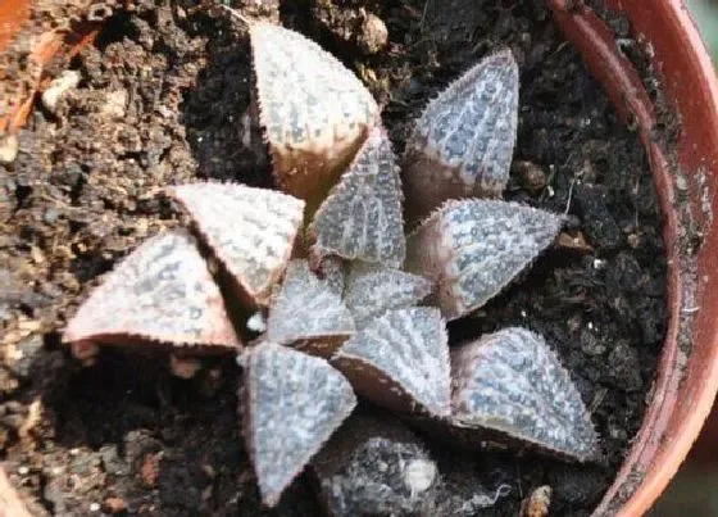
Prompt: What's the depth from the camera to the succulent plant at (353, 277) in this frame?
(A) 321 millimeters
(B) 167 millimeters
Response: (B) 167 millimeters

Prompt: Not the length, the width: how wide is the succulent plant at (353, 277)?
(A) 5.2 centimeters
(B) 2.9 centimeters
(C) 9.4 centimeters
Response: (A) 5.2 centimeters

